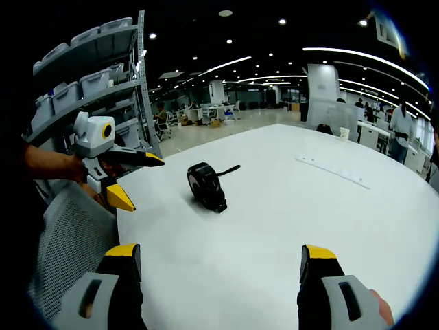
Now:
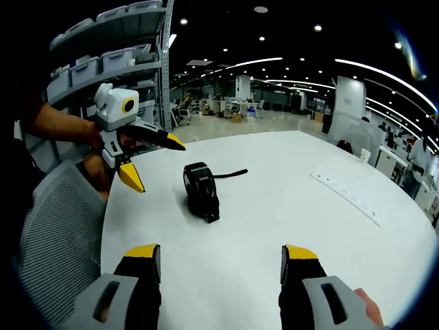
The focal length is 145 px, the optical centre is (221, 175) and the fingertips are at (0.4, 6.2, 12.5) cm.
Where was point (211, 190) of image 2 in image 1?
[216, 183]
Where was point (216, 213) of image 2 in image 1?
[223, 203]
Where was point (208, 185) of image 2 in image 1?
[214, 179]
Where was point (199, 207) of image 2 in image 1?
[208, 201]
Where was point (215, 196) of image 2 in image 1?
[219, 189]
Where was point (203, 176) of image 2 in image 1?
[208, 172]
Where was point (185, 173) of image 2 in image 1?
[190, 174]
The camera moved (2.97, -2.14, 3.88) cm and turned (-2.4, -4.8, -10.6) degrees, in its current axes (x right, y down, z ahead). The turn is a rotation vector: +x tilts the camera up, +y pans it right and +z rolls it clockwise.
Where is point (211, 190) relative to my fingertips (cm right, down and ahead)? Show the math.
Match in image 1: (216, 183)
Lens distortion: small
Without the rotation = (216, 183) rotated by (2.4, 4.8, 10.6) degrees = (227, 177)
Parallax in x = 227 - 211 = 16 px
Pixels from centre = 227 - 221 = 6 px
Depth = (focal length * move right - pixels from centre * move ahead) / parallax = (145 * 2.97 - 6 * 3.88) / 16 = (430.65 - 23.28) / 16 = 407.37 / 16 = 25.5 cm
Right of the camera = (x - centre x) * depth / focal length = (211 - 221) * 25.5 / 145 = -1.8 cm
Down from the camera = (y - centre y) * depth / focal length = (190 - 175) * 25.5 / 145 = 2.6 cm
Offset = (right, down, depth) - fingertips = (-1.8, 2.6, 25.5) - (0.4, 6.2, 12.5) = (-2.2, -3.6, 13.0) cm
Between the fingers? no
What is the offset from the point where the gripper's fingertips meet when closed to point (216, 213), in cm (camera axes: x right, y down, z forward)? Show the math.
Match in image 1: (223, 203)
Lens distortion: small
Without the rotation = (223, 203) rotated by (2.4, 4.8, 10.6) degrees = (230, 198)
Parallax in y = 198 - 213 = -15 px
Pixels from centre = 198 - 175 = 23 px
Depth = (focal length * move down - pixels from centre * move ahead) / parallax = (145 * (-2.14) - 23 * 3.88) / (-15) = (-310.3 - 89.24) / (-15) = -399.54 / (-15) = 26.6 cm
Right of the camera: about -1.1 cm
Down from the camera: about 7.0 cm
Offset = (right, down, depth) - fingertips = (-1.1, 7.0, 26.6) - (0.4, 6.2, 12.5) = (-1.5, 0.8, 14.1) cm
Between the fingers? no
